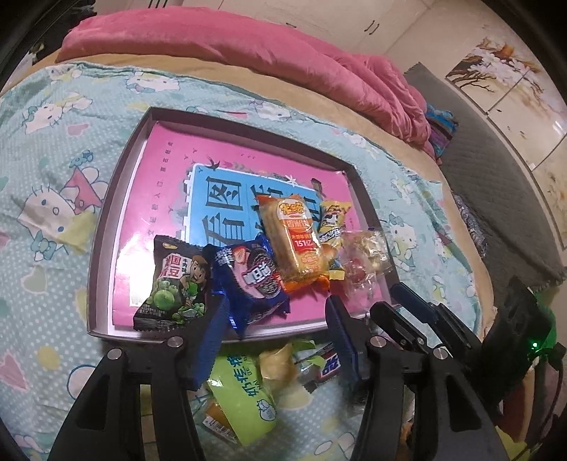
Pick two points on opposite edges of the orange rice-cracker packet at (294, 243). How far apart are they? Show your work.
True span: about 8.3 cm
Endpoints: (278, 197), (308, 282)
Span in pixels = sqrt((308 - 278)^2 + (282 - 197)^2) = 90 px
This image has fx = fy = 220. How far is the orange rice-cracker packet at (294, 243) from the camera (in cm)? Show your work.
Distance from the camera = focal length * true span / span in pixels = 220 * 8.3 / 90 = 20.3 cm
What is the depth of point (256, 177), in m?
0.242
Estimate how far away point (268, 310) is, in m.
0.146
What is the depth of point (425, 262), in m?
0.360
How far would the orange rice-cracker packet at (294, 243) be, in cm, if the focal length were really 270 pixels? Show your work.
Distance from the camera = focal length * true span / span in pixels = 270 * 8.3 / 90 = 24.9 cm
